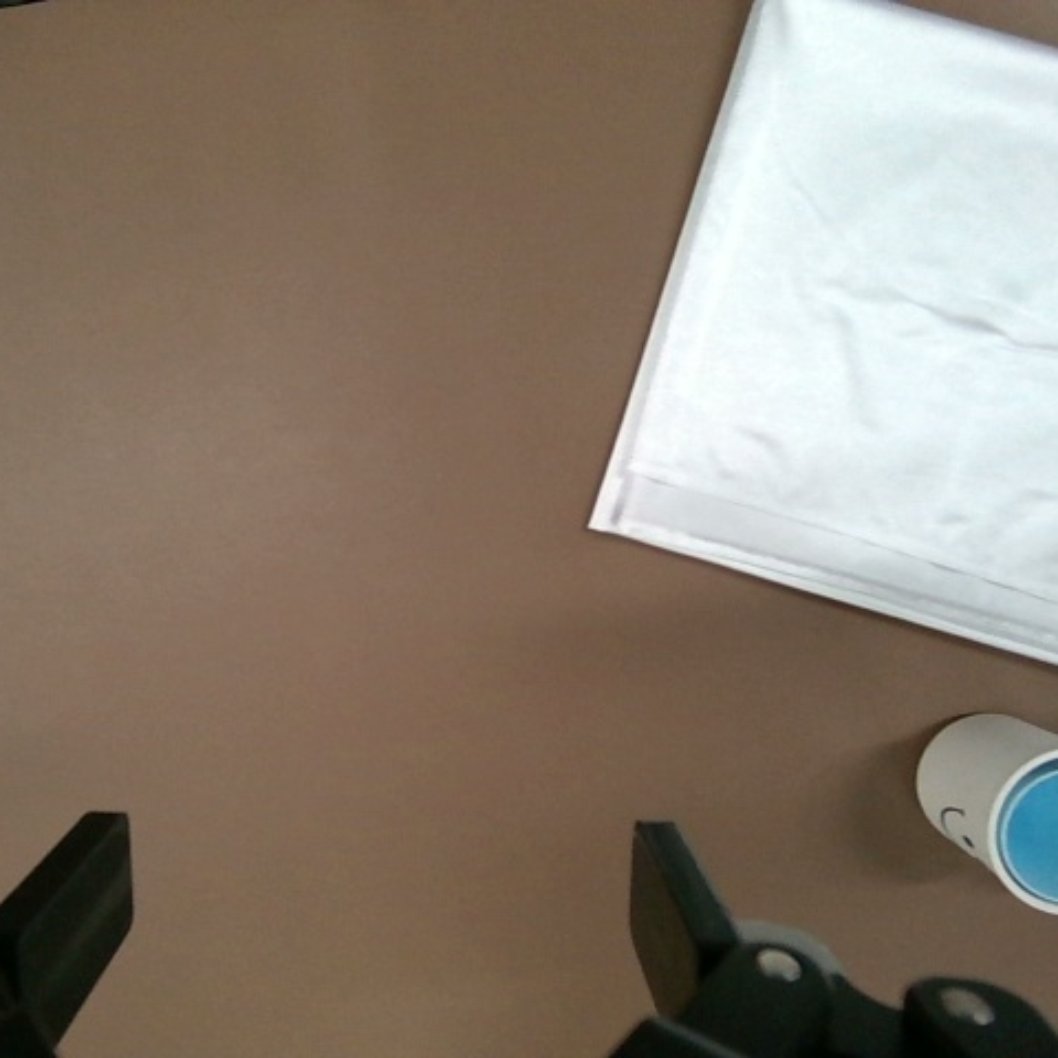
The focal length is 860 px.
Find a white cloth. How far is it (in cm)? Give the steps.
Location: (882, 408)
Edges: (861, 606), (1027, 43)
Size in the image = sqrt((1027 - 861)**2 + (606 - 43)**2) = 587 px
Physical size ~ 35.3 cm
Depth = focal length * physical size / size in the image = 860 * 35.3 / 587 = 51.7 cm
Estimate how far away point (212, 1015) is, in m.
0.575
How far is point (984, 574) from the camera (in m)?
0.536
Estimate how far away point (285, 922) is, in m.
0.569
